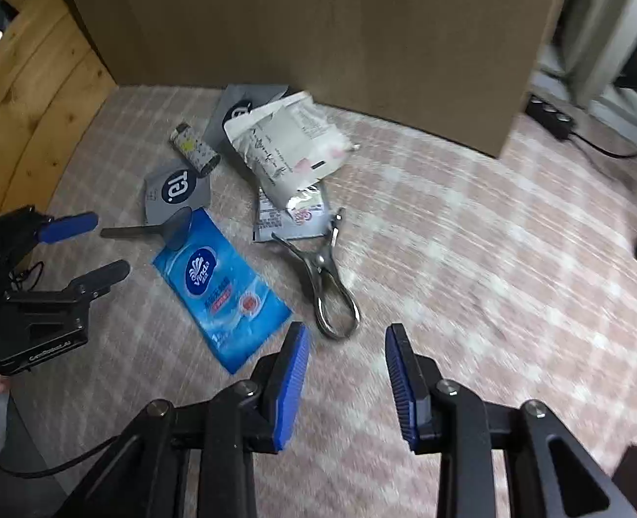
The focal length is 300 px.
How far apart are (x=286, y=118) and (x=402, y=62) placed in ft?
0.331

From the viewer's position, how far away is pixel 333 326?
191 mm

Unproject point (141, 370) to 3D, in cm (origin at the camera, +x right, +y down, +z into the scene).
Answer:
(-16.0, 9.8, 22.2)

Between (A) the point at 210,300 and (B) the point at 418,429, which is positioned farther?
(A) the point at 210,300

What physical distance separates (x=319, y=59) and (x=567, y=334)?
0.275 meters

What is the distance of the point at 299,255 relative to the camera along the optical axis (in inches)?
7.95

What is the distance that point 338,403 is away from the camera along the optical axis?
17.8cm

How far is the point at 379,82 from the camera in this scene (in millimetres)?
192

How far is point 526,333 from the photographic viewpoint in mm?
156

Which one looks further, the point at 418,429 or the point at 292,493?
the point at 292,493

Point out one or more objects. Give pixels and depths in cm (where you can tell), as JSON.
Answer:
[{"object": "blue wipes pack", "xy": [223, 289], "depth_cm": 21.4}, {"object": "crumpled white bag", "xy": [287, 146], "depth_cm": 21.1}, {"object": "magnifying glass", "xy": [174, 225]}, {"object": "patterned lighter", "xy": [196, 149], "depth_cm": 25.5}]

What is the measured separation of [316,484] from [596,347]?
0.222 m

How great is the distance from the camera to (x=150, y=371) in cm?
21.9

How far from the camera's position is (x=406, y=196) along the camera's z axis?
198 mm

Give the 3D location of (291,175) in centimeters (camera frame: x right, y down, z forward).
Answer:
(-2.0, -5.8, 20.6)

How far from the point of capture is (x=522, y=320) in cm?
15.9

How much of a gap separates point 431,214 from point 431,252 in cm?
2.7

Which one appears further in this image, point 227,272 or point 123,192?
point 123,192
